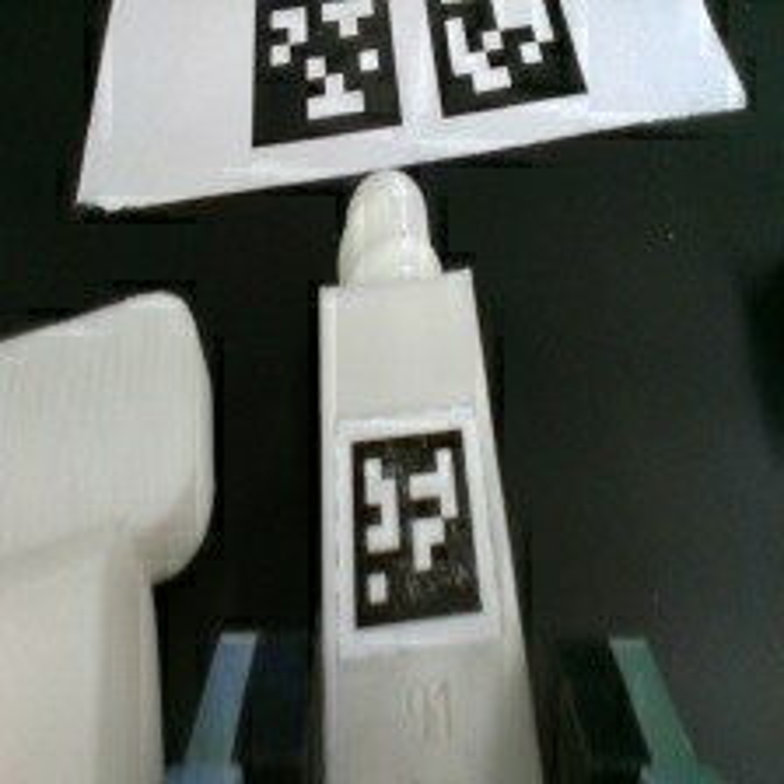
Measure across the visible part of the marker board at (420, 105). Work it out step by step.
Physical size ≈ 21.2 cm
Edges: (96, 105), (740, 105)
Apparent size = 740 - 96 = 644 px
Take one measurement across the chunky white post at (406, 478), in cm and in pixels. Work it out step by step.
Physical size ≈ 2.7 cm
Edges: (325, 481), (500, 476)
Apparent size = √((500 - 325)² + (481 - 476)²) = 175 px
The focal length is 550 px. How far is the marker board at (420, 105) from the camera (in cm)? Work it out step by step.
Depth = focal length × physical size / apparent size = 550 × 21.2 / 644 = 18.1 cm
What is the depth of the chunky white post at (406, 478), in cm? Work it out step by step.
Depth = focal length × physical size / apparent size = 550 × 2.7 / 175 = 8.5 cm
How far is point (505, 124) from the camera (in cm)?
17.8
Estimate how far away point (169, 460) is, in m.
0.113
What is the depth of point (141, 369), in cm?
11.9
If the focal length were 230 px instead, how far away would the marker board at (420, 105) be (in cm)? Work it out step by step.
Depth = focal length × physical size / apparent size = 230 × 21.2 / 644 = 7.6 cm
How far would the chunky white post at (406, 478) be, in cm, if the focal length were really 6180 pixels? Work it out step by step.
Depth = focal length × physical size / apparent size = 6180 × 2.7 / 175 = 95.3 cm
